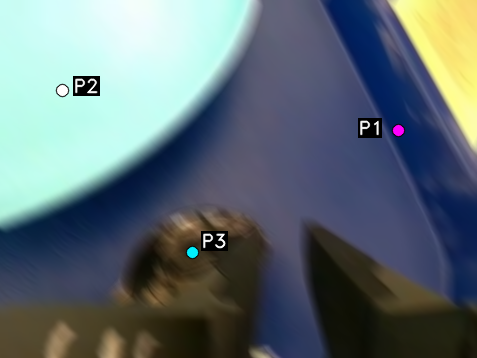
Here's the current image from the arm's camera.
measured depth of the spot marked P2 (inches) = 5.4
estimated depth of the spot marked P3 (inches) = 4.8
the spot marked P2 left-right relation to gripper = left
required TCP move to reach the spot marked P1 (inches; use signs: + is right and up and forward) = 2.4, 0.9, 2.3
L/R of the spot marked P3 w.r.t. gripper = left
